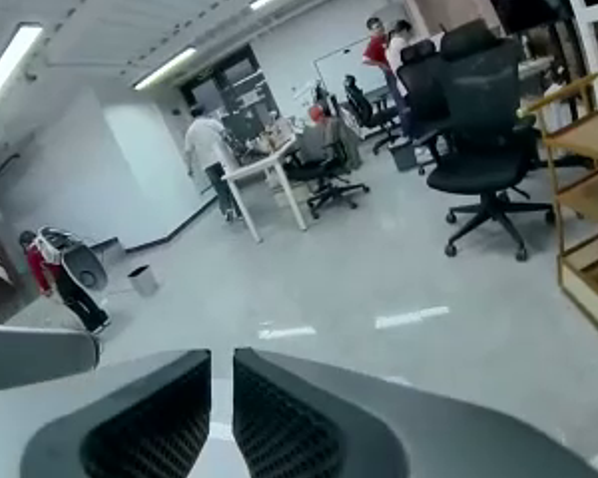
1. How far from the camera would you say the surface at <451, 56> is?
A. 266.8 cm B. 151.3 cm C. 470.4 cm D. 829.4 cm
B.
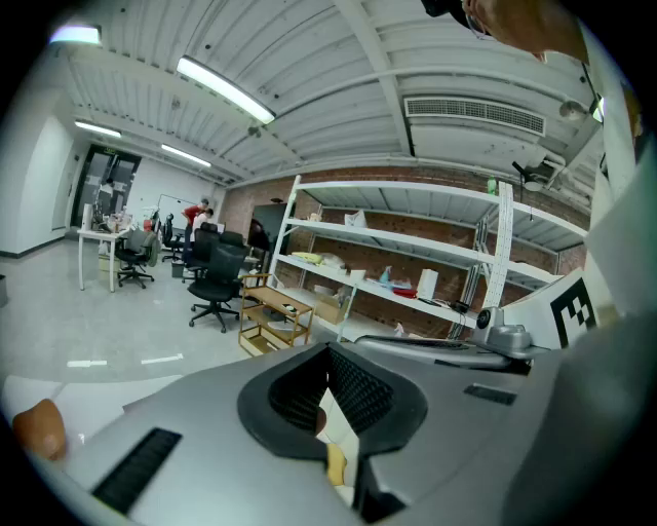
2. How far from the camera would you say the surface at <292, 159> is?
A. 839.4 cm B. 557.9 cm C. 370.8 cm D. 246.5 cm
D.
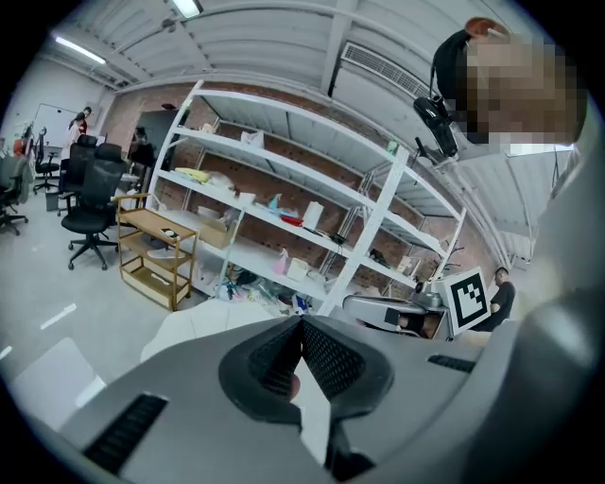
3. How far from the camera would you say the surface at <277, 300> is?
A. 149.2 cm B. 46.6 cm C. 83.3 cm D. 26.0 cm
A.
